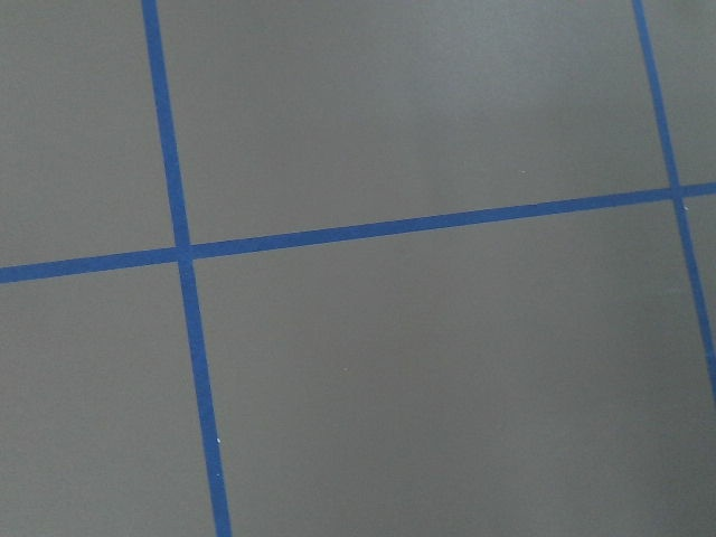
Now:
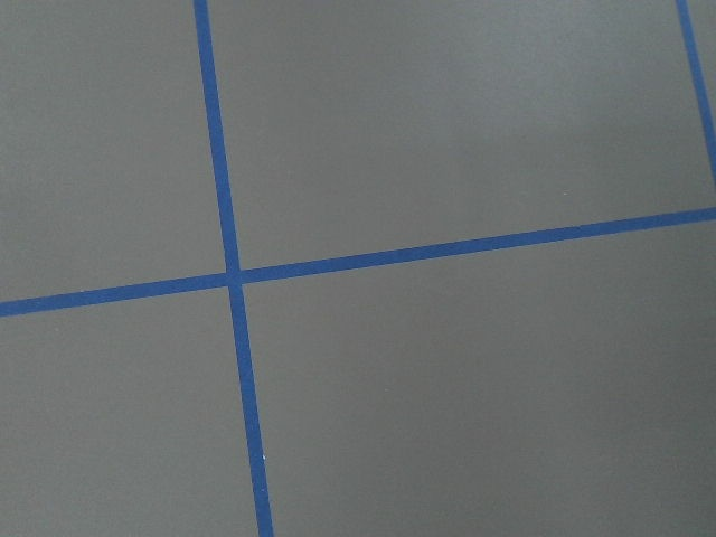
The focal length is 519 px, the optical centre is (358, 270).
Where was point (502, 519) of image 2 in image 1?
[461, 496]
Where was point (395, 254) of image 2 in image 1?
[353, 230]
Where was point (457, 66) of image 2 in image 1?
[416, 40]
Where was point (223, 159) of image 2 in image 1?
[172, 128]
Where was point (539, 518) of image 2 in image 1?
[497, 494]
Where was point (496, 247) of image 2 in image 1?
[455, 224]
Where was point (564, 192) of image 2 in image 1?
[522, 170]
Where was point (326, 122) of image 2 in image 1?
[282, 92]
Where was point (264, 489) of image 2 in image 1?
[217, 472]
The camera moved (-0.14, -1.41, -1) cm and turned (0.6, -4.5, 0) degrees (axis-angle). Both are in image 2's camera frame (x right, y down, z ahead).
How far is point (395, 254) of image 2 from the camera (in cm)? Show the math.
Same point in image 1: (353, 230)
Lens distortion: small
Corrected for the turn = (353, 230) rotated by (-0.6, 4.5, 0) degrees = (394, 235)
Parallax in y = 235 - 254 = -19 px
Pixels from centre = 235 - 270 = -35 px
Depth = (focal length × move down - pixels from centre × move ahead) / parallax = (519 × (-1.41) - (-35) × (-1)) / (-19) = (-731.79 - 35) / (-19) = -766.79 / (-19) = 40.4 cm
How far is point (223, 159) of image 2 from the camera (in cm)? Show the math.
Same point in image 1: (172, 128)
Lens distortion: small
Corrected for the turn = (172, 128) rotated by (-0.6, 4.5, 0) degrees = (217, 137)
Parallax in y = 137 - 159 = -22 px
Pixels from centre = 137 - 270 = -133 px
Depth = (focal length × move down - pixels from centre × move ahead) / parallax = (519 × (-1.41) - (-133) × (-1)) / (-22) = (-731.79 - 133) / (-22) = -864.79 / (-22) = 39.3 cm
